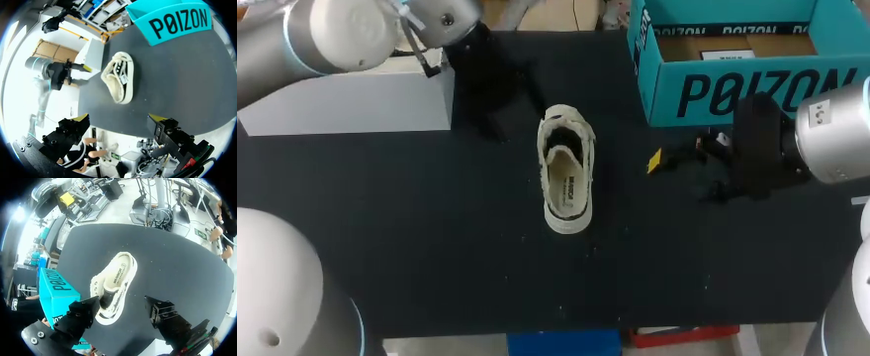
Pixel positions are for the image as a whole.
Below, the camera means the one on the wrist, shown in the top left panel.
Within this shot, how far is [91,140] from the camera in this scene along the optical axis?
1.254 metres

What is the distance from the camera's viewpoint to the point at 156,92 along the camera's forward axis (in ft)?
0.844

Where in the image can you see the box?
(174, 19)

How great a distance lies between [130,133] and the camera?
28.8 cm

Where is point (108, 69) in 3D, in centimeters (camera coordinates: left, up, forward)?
(4.8, 8.2, 34.3)

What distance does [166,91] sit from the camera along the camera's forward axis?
0.231m

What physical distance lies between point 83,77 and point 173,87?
65.1cm

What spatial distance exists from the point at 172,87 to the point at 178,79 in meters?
0.036

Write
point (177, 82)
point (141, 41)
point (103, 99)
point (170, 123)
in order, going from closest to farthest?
point (170, 123) → point (177, 82) → point (141, 41) → point (103, 99)

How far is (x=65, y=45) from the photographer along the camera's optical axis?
1377mm

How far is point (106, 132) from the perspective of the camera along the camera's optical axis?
1.355 metres

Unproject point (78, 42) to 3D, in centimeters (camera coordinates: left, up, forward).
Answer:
(110.2, 121.1, 164.9)

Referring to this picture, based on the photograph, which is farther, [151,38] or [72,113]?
[72,113]

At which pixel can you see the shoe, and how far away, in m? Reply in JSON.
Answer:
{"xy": [118, 76], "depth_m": 0.291}

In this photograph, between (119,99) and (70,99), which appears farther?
(70,99)

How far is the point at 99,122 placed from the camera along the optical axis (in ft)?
1.457

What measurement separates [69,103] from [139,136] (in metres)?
1.520

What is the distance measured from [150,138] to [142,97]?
16.5 cm

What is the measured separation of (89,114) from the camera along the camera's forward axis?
538 mm
